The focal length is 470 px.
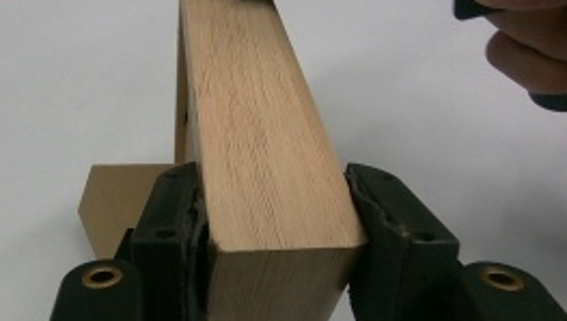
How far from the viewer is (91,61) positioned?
31.8 cm

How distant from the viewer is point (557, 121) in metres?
0.34

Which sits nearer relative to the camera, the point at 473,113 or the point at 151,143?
the point at 151,143

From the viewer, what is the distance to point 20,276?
190 millimetres

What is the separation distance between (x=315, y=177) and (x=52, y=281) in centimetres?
16.1

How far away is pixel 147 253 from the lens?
0.07 metres

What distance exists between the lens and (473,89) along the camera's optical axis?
35.2 cm

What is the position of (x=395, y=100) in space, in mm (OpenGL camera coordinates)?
(74, 40, -329)

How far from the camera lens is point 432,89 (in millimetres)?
345

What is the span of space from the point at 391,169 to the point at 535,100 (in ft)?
0.30

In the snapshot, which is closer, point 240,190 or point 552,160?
point 240,190

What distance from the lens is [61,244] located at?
20.6 cm

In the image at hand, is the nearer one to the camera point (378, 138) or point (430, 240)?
point (430, 240)

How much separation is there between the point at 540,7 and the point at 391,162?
14.2 cm

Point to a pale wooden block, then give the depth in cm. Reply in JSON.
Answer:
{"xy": [249, 123], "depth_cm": 8.9}

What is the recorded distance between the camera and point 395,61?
368 mm

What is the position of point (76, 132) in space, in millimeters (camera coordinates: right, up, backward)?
(-121, 16, -262)
